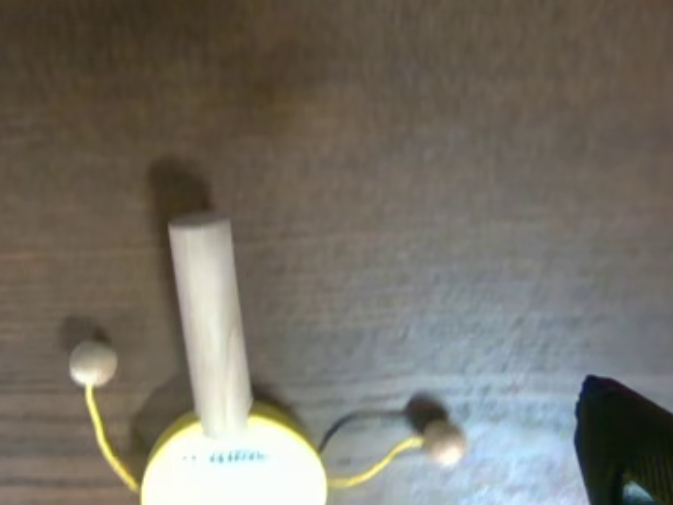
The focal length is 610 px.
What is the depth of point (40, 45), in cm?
15.5
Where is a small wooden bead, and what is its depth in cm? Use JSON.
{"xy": [94, 356], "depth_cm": 16.2}
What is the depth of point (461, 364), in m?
0.171
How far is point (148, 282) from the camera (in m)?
0.164
